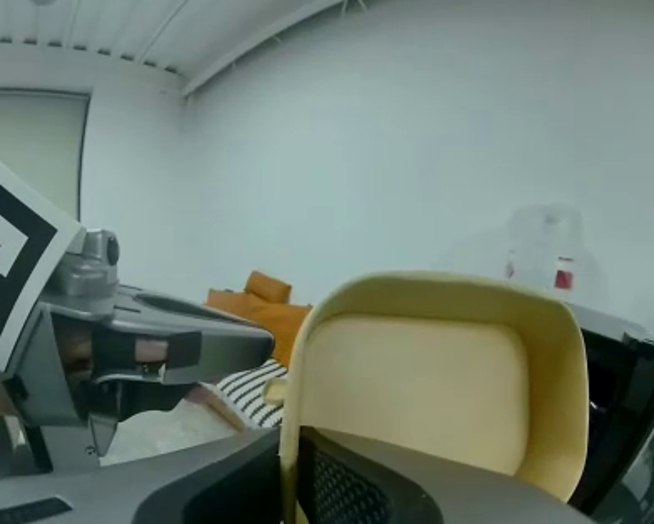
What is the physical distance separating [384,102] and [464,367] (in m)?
1.488

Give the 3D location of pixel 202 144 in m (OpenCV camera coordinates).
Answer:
(-1.127, -1.130, 2.125)

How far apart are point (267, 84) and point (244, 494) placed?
222.9 cm

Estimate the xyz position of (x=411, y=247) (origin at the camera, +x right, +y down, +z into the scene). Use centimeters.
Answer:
(41.4, -7.4, 122.7)

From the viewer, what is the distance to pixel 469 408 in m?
0.129

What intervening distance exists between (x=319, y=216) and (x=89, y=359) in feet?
4.816

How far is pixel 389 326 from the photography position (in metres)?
0.132

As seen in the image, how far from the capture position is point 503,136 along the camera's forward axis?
3.224ft

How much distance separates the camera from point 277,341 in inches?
55.67

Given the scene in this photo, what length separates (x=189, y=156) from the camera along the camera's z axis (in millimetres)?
2240

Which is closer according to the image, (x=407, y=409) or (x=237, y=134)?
(x=407, y=409)

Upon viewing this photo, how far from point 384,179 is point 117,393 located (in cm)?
136.3

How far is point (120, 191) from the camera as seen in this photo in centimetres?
186.0

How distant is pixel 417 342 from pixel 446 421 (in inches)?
2.06

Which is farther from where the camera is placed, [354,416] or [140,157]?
[140,157]

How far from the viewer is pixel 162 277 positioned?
216.3 cm

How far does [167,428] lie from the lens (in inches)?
42.87

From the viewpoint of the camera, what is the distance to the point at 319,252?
1.517m

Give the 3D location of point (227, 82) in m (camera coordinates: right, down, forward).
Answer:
(-0.839, -1.632, 1.957)

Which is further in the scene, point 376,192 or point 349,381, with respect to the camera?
point 376,192

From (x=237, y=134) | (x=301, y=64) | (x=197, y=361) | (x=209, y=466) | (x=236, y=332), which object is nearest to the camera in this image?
(x=209, y=466)

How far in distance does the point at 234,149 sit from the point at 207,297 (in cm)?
122.9

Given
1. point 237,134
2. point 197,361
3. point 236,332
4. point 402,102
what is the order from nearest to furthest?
point 197,361, point 236,332, point 402,102, point 237,134
